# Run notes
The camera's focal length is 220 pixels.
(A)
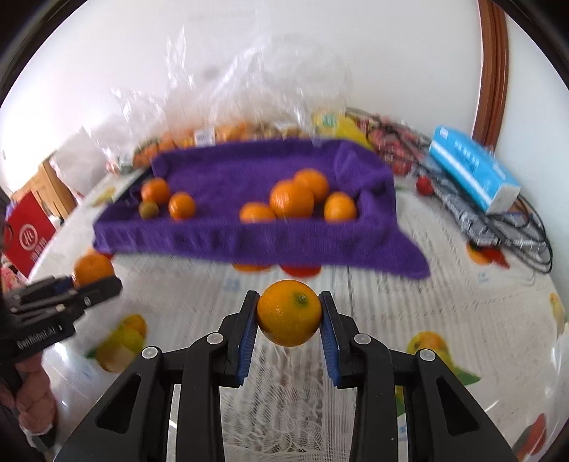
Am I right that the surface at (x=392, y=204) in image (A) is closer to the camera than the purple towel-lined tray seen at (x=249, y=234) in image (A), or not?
No
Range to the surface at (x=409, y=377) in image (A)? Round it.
6 centimetres
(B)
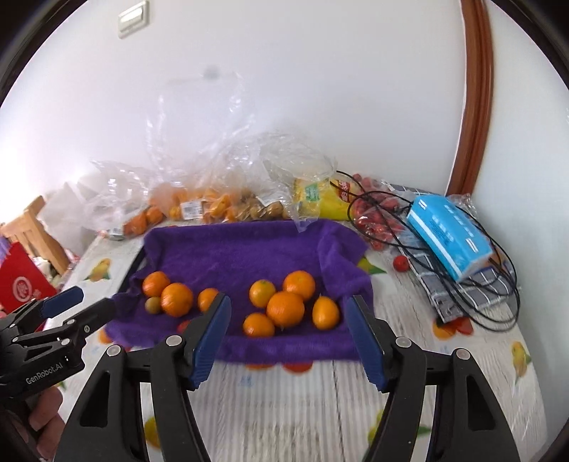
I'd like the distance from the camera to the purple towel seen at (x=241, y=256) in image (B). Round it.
34 centimetres
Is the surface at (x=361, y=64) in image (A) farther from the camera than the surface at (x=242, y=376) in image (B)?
Yes
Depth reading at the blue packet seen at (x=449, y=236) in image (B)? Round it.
27 centimetres
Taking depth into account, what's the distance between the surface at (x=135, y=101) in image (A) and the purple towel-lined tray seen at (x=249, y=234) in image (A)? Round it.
36 centimetres
